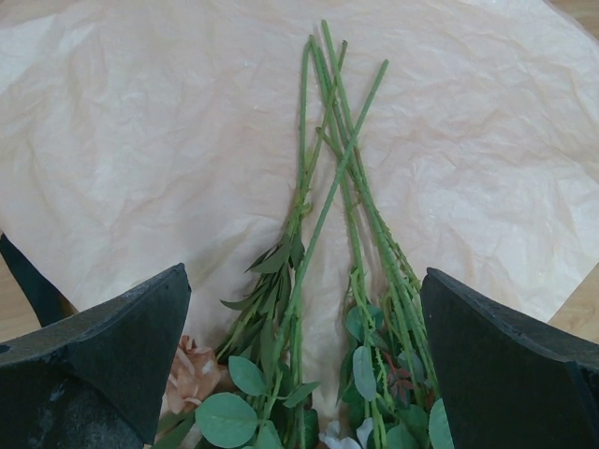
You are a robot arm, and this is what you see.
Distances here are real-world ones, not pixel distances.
Query: Can you measure the spot at pixel (152, 142) to the spot at pixel (208, 294)? Roughly is fine.
Result: 133 mm
Query: I'm trying to figure out if the spot at pixel (508, 35) or the spot at pixel (201, 171) is closer to the camera. Which?
Result: the spot at pixel (201, 171)
Query: What is the depth value of the spot at pixel (89, 153)? Roughly is fine.
Result: 323 mm
Query: I'd like to know the distance between the spot at pixel (302, 217) and the spot at pixel (380, 235). Roughly is fine.
Result: 67 mm
Query: How far away does the spot at pixel (208, 294) sit from the point where this was shot? Roughly is fine.
Result: 317 mm
